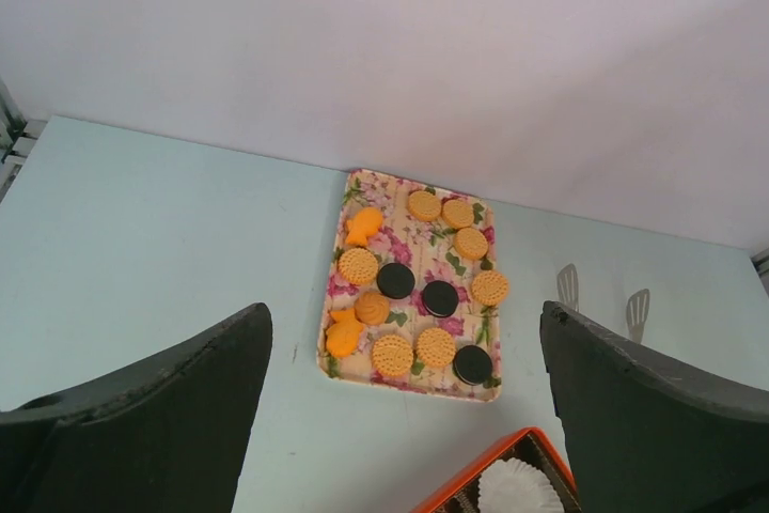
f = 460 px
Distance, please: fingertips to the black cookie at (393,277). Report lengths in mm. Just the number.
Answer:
407
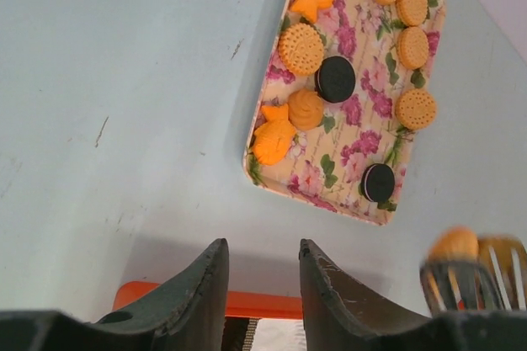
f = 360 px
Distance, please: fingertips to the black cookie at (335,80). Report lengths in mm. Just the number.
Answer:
270
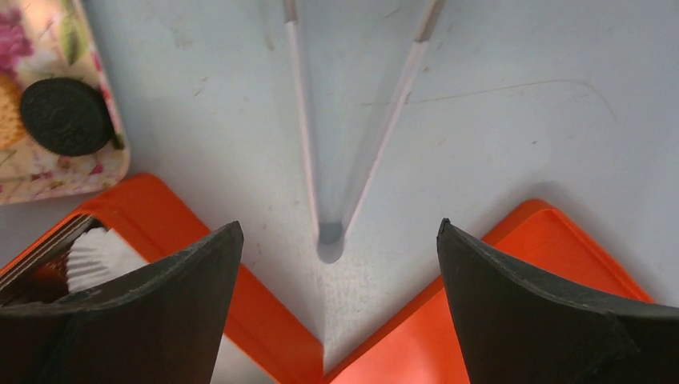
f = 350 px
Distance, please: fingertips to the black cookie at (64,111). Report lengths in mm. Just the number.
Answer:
177
